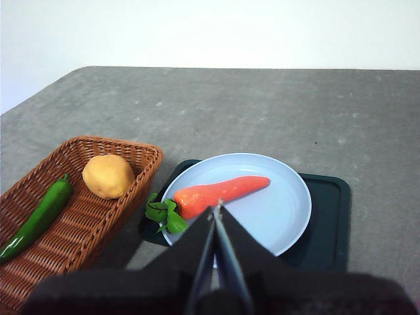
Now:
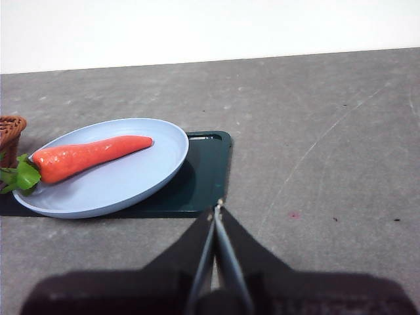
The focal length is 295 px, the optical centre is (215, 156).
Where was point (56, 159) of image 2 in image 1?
[193, 201]
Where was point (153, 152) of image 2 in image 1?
[271, 193]
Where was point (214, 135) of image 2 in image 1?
[332, 183]
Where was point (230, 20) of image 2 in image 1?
[349, 29]
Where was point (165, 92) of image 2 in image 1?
[273, 110]
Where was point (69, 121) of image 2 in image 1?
[186, 137]
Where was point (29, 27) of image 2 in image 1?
[144, 26]
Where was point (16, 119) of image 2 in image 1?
[155, 151]
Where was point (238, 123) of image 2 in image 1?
[355, 167]
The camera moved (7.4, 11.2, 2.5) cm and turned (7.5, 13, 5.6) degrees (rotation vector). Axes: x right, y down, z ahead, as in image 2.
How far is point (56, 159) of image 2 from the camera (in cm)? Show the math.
Same point in image 1: (193, 201)
Lens distortion: small
Corrected for the turn = (193, 201) rotated by (-7.5, -13, -5.6) degrees = (128, 250)
Parallax in y = 250 - 159 = 91 px
Pixels from centre = 250 - 156 = 94 px
Depth = (focal length × move down - pixels from centre × move ahead) / parallax = (295 × 11.2 - 94 × 2.5) / 91 = (3304 - 235) / 91 = 3069 / 91 = 33.7 cm
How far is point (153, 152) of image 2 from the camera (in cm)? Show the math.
Same point in image 1: (271, 193)
Lens distortion: small
Corrected for the turn = (271, 193) rotated by (-7.5, -13, -5.6) degrees = (209, 230)
Parallax in y = 230 - 152 = 78 px
Pixels from centre = 230 - 156 = 74 px
Depth = (focal length × move down - pixels from centre × move ahead) / parallax = (295 × 11.2 - 74 × 2.5) / 78 = (3304 - 185) / 78 = 3119 / 78 = 40.0 cm
